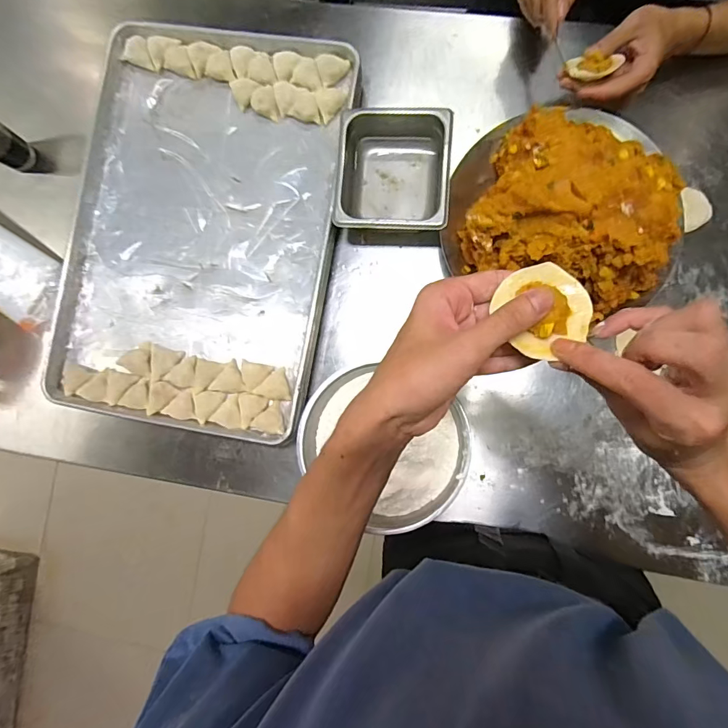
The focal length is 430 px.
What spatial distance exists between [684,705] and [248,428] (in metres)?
0.559

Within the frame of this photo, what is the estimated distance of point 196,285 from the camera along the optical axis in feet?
2.318

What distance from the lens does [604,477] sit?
59.8 centimetres

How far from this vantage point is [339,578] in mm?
351

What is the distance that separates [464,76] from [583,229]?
0.364 metres

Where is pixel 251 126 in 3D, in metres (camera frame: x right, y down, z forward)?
(-0.176, -0.374, 0.712)

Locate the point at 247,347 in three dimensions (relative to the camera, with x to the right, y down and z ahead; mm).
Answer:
(-180, -23, 683)

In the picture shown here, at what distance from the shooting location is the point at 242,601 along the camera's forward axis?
34.3 cm

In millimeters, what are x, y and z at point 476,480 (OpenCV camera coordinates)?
(171, 175, 619)

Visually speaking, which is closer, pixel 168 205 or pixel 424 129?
pixel 424 129

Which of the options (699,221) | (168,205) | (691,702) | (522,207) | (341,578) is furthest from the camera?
(168,205)

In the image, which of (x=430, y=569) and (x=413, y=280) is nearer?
(x=430, y=569)

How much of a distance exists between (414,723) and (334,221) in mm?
576

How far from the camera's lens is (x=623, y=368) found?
244 mm

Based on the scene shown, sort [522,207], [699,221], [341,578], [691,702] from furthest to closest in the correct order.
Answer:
[699,221], [522,207], [341,578], [691,702]

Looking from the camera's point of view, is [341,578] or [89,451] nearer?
[341,578]

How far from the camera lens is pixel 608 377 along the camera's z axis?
0.249m

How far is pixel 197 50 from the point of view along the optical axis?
2.384 ft

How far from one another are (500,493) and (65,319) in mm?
733

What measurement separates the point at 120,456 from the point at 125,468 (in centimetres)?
2.2

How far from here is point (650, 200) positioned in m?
0.469

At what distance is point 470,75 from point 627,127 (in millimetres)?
253

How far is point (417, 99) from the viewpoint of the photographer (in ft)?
2.320
